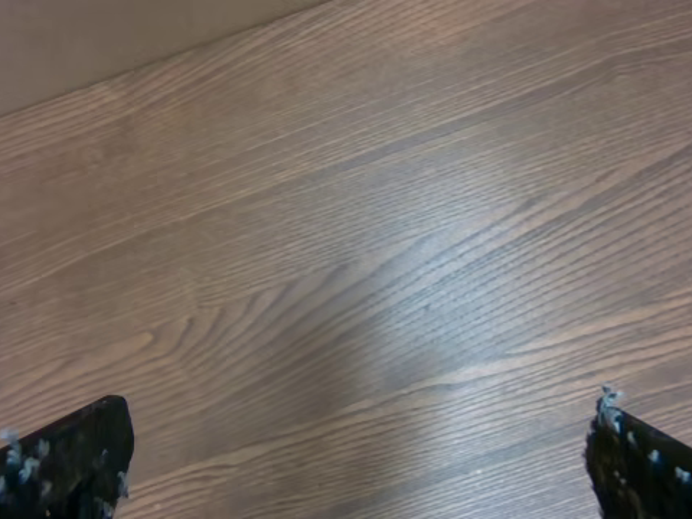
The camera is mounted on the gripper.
Is the surface at (244, 126) farther from the camera than the surface at (404, 436), or is it the other way around?
Answer: The surface at (244, 126) is farther.
What's the camera's distance to the surface at (351, 55)?
Answer: It's roughly 45.9 cm from the lens.
Work out how far the surface at (206, 333) is from the surface at (351, 55).
Answer: approx 29.9 cm
